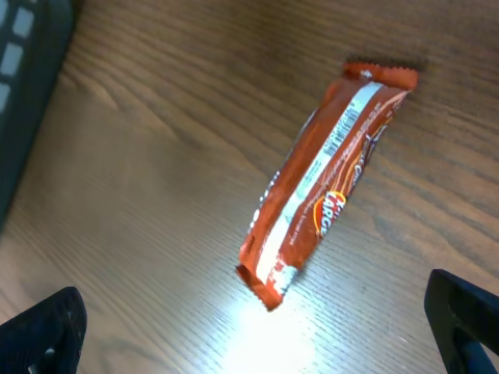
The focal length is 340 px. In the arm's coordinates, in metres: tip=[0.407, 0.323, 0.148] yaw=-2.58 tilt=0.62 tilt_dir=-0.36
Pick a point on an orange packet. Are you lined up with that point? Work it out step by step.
Orange packet: pixel (312, 186)
Spot straight below the gripper: (333, 247)
Offset right in the picture ≈ -0.009 m
Offset up in the picture ≈ 0.042 m
Picture right, in the arm's axes = (cos(yaw), sin(yaw)) = (cos(-2.58), sin(-2.58)) = (-0.846, -0.533)
Picture up, in the arm's axes = (-sin(yaw), cos(yaw)) = (0.533, -0.846)
Move = offset right * picture right + offset up * picture up = -0.009 * (-0.846, -0.533) + 0.042 * (0.533, -0.846) = (0.030, -0.031) m
New position = tip + move = (0.407, 0.323) + (0.030, -0.031) = (0.437, 0.292) m
Length of the move = sqrt(0.030^2 + (-0.031)^2) = 0.043 m
Lined up (within 0.02 m)? 0.043 >= 0.02, so no
